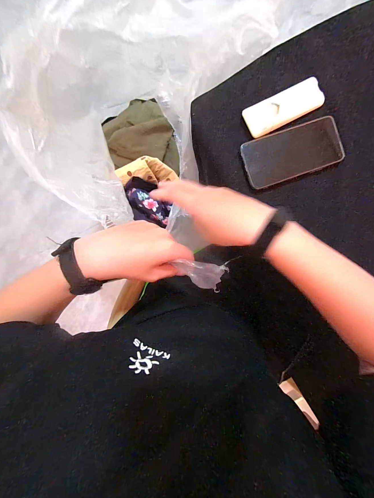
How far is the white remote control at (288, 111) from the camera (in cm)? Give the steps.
Opposite edges: (246, 126), (321, 90)
Real size across the view ≈ 13.0 cm
Size in pixels = √((321 - 246)² + (126 - 90)²) = 83 px
Focal length ≈ 210 px
Depth = focal length · real size / size in pixels = 210 · 13.0 / 83 = 32.9 cm
